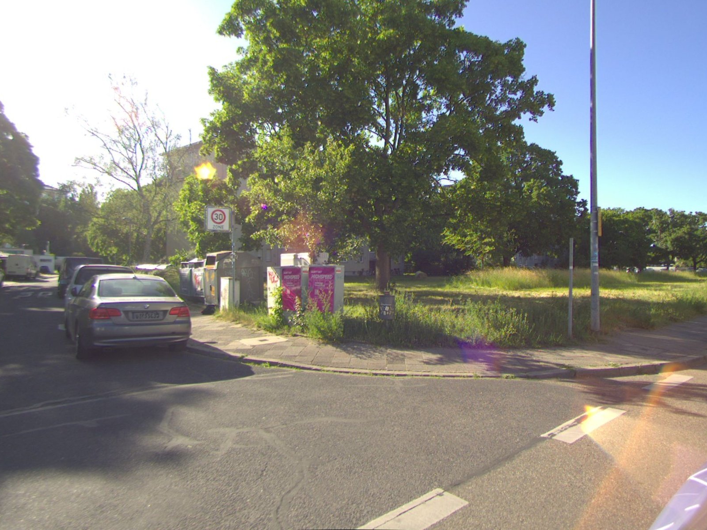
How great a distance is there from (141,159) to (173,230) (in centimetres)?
751

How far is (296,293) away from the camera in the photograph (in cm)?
976

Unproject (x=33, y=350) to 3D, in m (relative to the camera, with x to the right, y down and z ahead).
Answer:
(-5.70, 1.47, 7.80)

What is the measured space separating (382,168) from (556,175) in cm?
4050

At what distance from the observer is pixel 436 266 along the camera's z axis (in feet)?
208

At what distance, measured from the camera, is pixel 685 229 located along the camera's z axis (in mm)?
74801

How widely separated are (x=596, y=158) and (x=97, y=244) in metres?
52.2

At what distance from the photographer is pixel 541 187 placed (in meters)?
45.5

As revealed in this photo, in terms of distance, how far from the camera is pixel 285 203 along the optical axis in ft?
31.5

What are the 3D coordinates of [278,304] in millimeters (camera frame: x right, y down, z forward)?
(-1731, 889, 10122)

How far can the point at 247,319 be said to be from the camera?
1084 cm

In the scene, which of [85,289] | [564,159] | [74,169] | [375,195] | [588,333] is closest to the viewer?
[85,289]

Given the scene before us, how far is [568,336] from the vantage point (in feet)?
28.2

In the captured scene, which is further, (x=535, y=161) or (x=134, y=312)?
(x=535, y=161)

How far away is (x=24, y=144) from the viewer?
35.0 meters

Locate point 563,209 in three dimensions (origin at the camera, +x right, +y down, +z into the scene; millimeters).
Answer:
(21579, -5483, 45228)

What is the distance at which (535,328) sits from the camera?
28.9ft

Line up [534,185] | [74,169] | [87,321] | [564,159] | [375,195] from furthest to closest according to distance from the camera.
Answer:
[564,159] → [534,185] → [74,169] → [375,195] → [87,321]

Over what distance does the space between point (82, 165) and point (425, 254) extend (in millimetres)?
43981

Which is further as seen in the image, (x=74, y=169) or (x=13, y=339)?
(x=74, y=169)

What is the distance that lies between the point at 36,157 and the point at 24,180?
546cm

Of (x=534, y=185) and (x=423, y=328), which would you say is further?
(x=534, y=185)

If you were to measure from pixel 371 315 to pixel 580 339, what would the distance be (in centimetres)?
418
